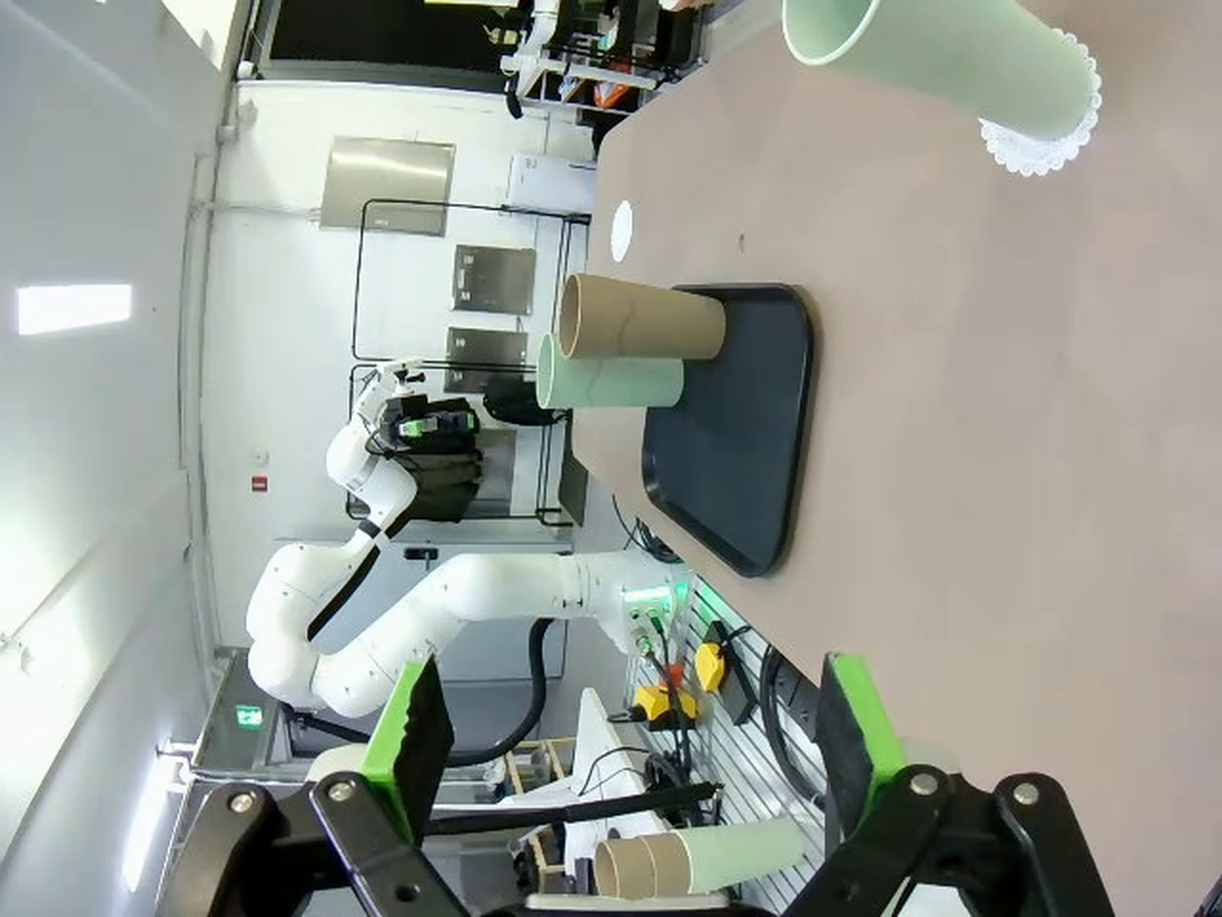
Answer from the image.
Should a planner that only sees the left half of the picture be able to grasp the mint cup near <982, 56>?
=> no
To centre the mint cup near <982, 56> in the photo, should the camera be panned left or right?
=> right
Suppose the picture is drawn on a screen starting at its bottom row. Which shows up first, the brown cup near <608, 316> or the mint cup near <982, 56>?
=> the brown cup
